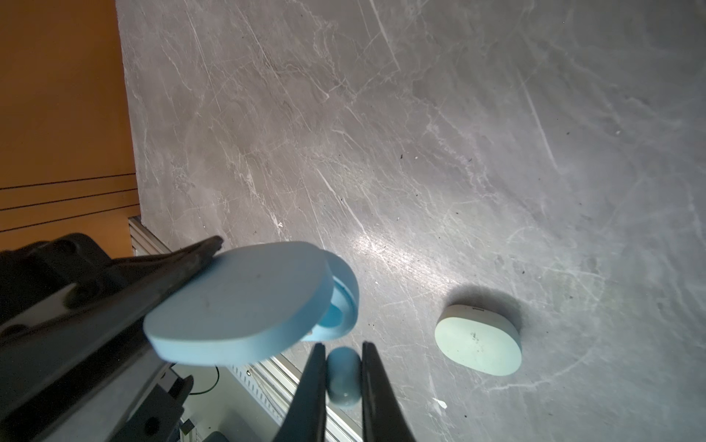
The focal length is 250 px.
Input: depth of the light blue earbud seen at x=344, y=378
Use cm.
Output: 8.5
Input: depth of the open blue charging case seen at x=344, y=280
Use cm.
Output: 9.3
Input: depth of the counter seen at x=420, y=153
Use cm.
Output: 20.0
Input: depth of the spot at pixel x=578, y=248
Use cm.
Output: 16.2
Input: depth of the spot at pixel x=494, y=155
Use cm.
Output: 17.4
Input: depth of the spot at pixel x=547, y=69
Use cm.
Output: 15.0
